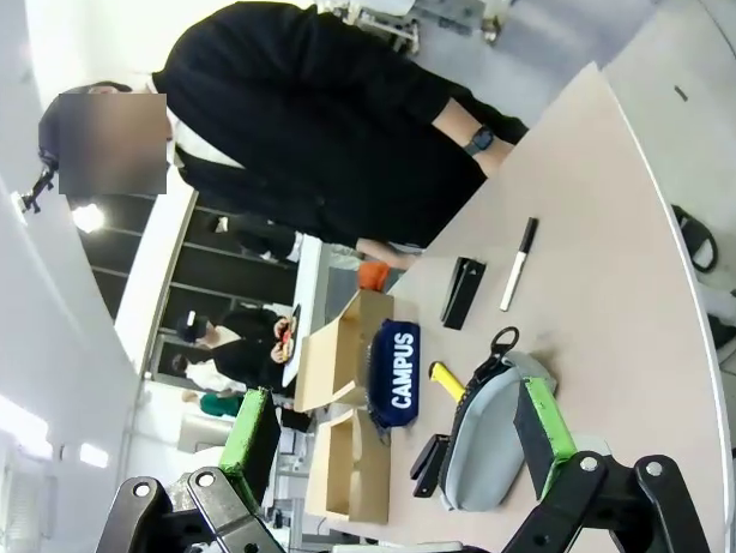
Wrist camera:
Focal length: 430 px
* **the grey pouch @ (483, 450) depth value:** 0.47 m
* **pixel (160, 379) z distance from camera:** 5.70 m
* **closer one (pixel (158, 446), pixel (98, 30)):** Pixel (98, 30)
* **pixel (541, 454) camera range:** 0.11 m
